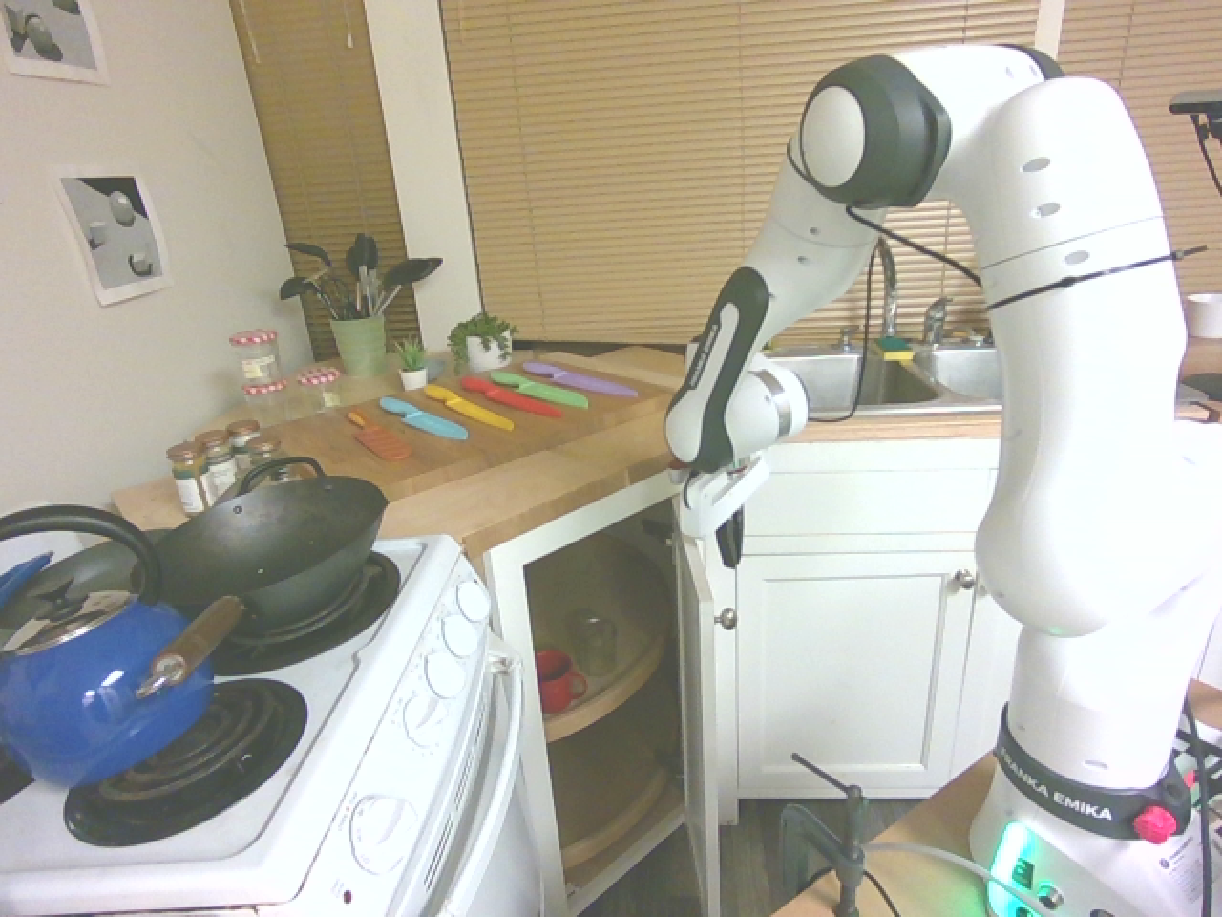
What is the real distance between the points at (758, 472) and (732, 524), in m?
0.086
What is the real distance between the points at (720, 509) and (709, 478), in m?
0.056
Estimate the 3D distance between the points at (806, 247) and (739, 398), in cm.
20.7
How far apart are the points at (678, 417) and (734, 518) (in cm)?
26.5
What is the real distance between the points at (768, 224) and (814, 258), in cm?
6.2
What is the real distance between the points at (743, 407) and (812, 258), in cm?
20.2
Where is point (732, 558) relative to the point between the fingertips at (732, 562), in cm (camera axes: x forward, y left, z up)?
-1.8, 0.3, 0.8
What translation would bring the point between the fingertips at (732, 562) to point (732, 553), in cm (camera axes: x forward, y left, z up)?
-2.6, 0.4, 1.7
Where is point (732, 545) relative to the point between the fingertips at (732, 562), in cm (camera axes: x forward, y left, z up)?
-3.1, 0.5, 2.9
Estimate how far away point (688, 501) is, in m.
0.979
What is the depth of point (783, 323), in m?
0.754
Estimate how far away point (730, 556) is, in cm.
109.3
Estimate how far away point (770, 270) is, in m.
0.733
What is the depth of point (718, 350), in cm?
78.8
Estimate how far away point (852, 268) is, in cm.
72.2
